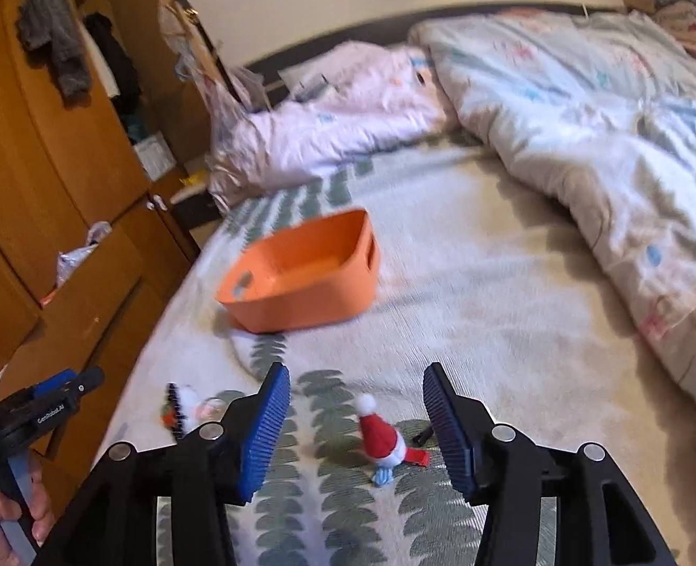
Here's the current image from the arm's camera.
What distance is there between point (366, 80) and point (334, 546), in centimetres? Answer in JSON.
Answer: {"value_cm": 98.4}
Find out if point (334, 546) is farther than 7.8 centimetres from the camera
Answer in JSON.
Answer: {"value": true}
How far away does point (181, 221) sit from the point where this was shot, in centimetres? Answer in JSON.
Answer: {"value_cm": 146.8}
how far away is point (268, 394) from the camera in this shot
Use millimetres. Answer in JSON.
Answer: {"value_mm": 97}
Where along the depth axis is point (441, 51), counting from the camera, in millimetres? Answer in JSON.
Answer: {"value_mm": 734}
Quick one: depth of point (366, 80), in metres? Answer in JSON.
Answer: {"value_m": 0.797}
